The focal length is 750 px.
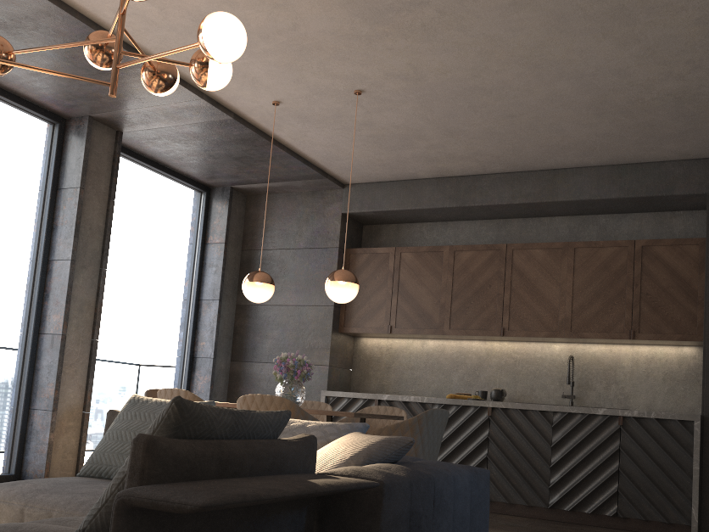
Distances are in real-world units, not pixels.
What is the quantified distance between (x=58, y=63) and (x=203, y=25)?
287 centimetres

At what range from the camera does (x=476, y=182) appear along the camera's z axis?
278 inches

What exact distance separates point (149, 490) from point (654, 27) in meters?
3.90

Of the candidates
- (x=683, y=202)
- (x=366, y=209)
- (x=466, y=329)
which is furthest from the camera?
(x=366, y=209)

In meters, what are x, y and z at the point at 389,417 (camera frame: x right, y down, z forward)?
(0.24, 1.02, 4.98)

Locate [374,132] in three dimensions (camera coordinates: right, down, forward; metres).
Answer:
(0.17, -1.09, 6.26)

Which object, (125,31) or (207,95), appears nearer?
(125,31)

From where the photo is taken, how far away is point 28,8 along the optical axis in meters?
4.67

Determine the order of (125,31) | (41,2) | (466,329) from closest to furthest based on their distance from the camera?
(125,31) → (41,2) → (466,329)

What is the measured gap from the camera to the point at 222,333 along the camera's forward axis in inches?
307

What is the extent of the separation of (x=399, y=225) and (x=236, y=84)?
9.19ft

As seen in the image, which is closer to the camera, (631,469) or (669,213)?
(631,469)

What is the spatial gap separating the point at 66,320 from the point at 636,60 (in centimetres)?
457

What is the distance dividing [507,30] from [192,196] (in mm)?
4296

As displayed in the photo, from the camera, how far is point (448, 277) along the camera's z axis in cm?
713

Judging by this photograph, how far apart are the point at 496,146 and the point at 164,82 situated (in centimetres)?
327

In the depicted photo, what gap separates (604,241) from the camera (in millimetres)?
6524

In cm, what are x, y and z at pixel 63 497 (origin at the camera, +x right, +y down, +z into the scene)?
(-115, 91, 293)

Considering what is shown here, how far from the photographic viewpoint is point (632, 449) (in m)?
5.85

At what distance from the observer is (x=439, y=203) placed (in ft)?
23.6

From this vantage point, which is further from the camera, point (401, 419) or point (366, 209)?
point (366, 209)

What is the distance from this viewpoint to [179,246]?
7.67m

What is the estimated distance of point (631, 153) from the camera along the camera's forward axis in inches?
244
